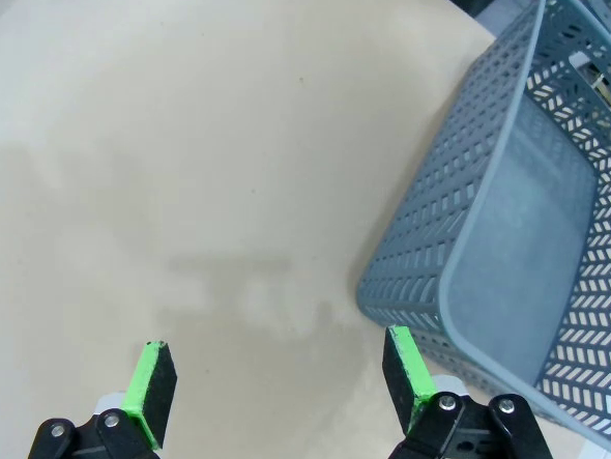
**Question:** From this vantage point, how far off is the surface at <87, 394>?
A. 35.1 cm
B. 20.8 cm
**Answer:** B. 20.8 cm

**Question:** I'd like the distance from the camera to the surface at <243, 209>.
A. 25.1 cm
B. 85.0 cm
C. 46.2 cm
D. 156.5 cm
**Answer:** A. 25.1 cm

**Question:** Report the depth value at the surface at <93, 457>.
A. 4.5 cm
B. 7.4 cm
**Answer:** B. 7.4 cm

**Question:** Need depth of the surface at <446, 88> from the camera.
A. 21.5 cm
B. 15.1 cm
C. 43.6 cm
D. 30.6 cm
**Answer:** D. 30.6 cm

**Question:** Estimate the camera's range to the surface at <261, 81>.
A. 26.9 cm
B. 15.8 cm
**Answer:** A. 26.9 cm

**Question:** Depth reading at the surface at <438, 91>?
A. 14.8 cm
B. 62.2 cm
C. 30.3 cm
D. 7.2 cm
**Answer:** C. 30.3 cm

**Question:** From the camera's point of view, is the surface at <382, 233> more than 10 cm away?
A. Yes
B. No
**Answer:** A. Yes

